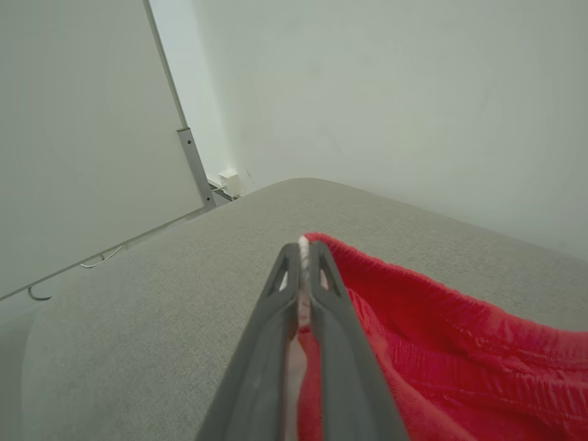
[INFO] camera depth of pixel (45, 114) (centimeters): 81.0
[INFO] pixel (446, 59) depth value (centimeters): 44.8
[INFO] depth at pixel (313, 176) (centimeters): 81.0
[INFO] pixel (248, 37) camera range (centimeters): 81.1
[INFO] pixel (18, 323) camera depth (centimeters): 88.1
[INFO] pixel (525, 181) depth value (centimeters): 41.6
